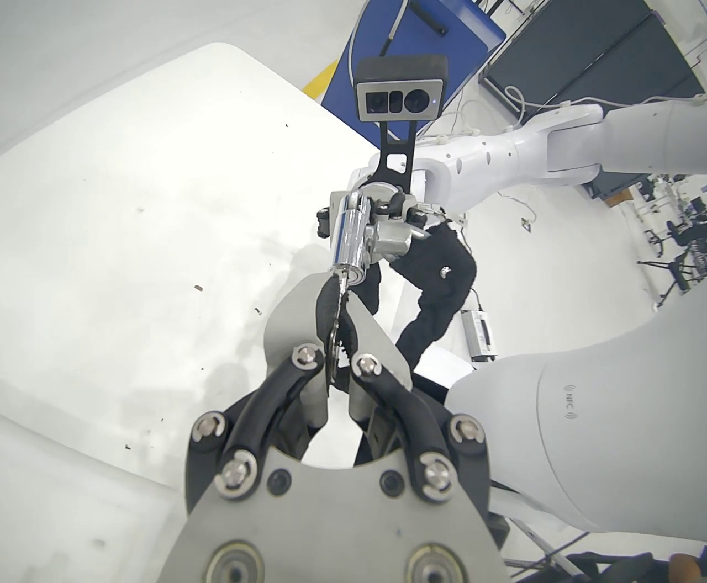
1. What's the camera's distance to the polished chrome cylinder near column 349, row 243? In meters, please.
0.132
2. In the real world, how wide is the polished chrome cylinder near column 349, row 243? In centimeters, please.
1.8
